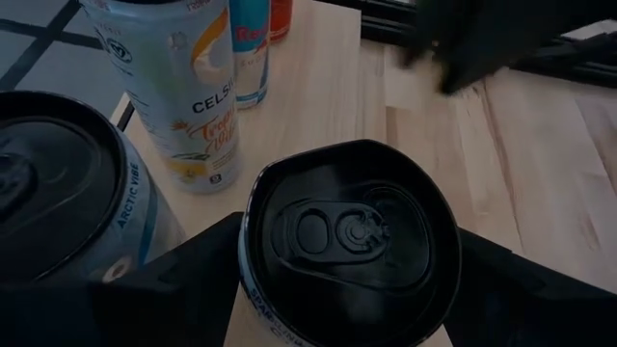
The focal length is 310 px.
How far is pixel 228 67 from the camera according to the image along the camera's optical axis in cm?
15.2

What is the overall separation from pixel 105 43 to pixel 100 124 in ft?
0.225

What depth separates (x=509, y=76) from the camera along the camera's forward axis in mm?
436

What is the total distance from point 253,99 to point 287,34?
111mm

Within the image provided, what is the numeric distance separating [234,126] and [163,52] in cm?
7.8

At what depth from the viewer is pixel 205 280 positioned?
6.8cm

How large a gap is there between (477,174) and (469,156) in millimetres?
24

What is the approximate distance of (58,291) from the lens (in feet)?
0.113

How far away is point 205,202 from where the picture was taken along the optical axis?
0.234 meters

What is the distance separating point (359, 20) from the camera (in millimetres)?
373

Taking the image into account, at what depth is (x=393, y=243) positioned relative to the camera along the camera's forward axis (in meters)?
0.087

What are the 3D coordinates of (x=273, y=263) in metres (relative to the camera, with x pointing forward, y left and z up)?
(0.082, 0.010, -0.023)

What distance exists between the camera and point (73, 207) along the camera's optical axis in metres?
0.069

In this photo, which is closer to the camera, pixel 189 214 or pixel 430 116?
pixel 189 214

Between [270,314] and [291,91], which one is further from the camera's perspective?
[291,91]

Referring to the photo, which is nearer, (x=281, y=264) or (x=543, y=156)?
(x=281, y=264)

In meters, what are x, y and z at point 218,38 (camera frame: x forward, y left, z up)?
(0.133, 0.040, 0.060)

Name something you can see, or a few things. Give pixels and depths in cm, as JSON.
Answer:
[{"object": "black-topped can", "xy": [349, 236], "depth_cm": 8.5}]
